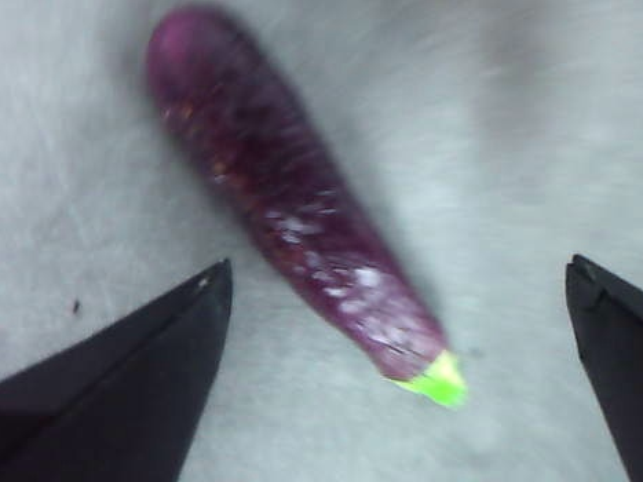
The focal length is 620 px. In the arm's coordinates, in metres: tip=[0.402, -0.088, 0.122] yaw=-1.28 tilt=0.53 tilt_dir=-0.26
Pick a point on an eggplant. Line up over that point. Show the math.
Eggplant: pixel (240, 120)
Going straight down, the gripper lands at: (325, 251)
Offset right in the image ~ -0.029 m
Offset up in the image ~ 0.045 m
Image right, in the arm's axes = (cos(yaw), sin(yaw)) = (cos(-1.28), sin(-1.28)) = (0.287, -0.958)
Image up, in the arm's axes = (-sin(yaw), cos(yaw)) = (0.958, 0.287)
Move = offset right * image right + offset up * image up = -0.029 * (0.287, -0.958) + 0.045 * (0.958, 0.287) = (0.035, 0.041) m
Target = tip + move = (0.402, -0.088) + (0.035, 0.041) = (0.437, -0.047) m
Distance to move = sqrt(0.035**2 + 0.041**2) = 0.054 m
Lined up to begin with (within 0.02 m)? 0.054 >= 0.02, so no
